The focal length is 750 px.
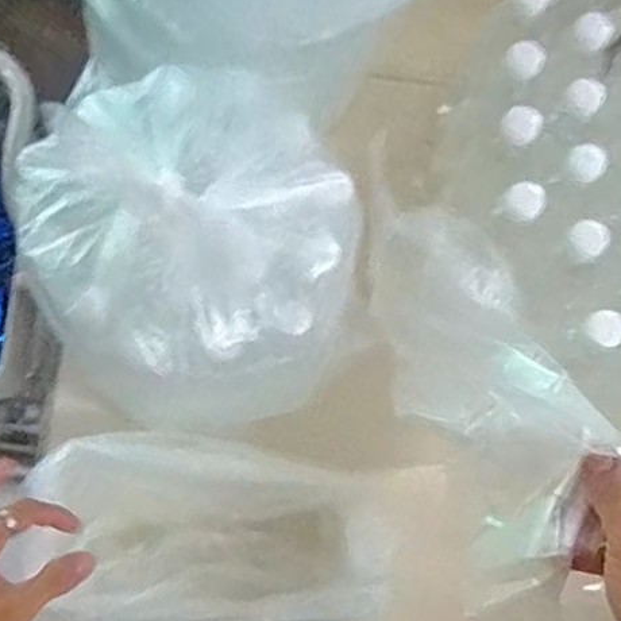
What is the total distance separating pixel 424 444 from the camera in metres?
0.76

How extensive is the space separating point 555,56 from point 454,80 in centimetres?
14.5

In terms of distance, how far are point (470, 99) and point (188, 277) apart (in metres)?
0.39

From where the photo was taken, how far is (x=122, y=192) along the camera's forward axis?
20.08 inches

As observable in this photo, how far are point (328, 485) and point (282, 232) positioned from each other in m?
0.23

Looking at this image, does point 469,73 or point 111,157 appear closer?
point 111,157

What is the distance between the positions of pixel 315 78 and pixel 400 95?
0.610 feet

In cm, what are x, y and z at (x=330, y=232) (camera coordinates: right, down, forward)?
(1.3, -5.4, 55.5)

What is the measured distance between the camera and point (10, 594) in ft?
1.51

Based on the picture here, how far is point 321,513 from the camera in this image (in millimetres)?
640

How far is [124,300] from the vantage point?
49.1 cm

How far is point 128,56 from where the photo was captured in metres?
0.67

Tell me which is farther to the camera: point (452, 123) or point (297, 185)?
point (452, 123)

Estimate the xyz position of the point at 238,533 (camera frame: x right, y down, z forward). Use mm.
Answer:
(-63, 194, 636)

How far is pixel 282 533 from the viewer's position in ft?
2.10

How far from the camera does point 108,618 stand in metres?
0.55

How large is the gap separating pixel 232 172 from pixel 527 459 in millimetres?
277

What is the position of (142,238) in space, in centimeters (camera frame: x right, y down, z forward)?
(-10.8, -4.5, 48.7)

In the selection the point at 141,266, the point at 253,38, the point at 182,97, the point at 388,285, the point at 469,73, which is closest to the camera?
the point at 141,266

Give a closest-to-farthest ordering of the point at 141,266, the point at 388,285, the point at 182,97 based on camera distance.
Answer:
the point at 141,266, the point at 182,97, the point at 388,285

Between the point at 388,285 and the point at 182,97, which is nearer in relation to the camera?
the point at 182,97

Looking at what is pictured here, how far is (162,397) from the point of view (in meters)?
0.56

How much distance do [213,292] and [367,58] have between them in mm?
384
